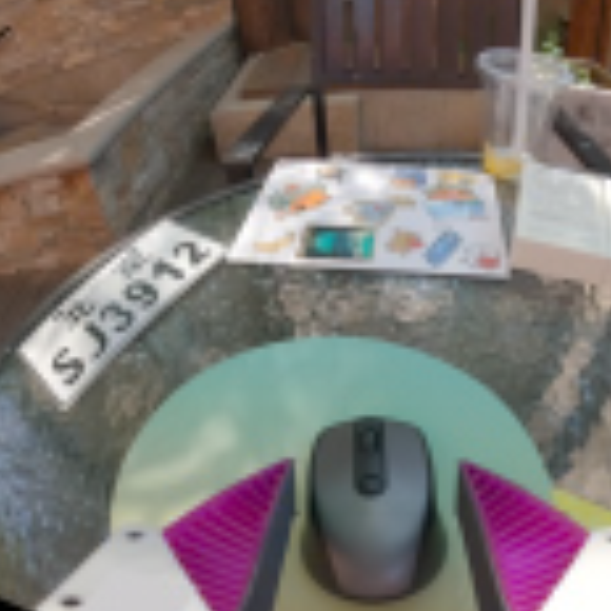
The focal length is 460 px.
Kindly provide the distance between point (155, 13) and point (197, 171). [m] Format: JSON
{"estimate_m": 1.5}
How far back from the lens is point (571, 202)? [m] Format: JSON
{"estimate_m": 0.3}
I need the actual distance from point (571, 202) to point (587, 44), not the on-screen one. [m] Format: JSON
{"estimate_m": 1.9}
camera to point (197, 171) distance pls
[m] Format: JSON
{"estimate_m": 2.1}
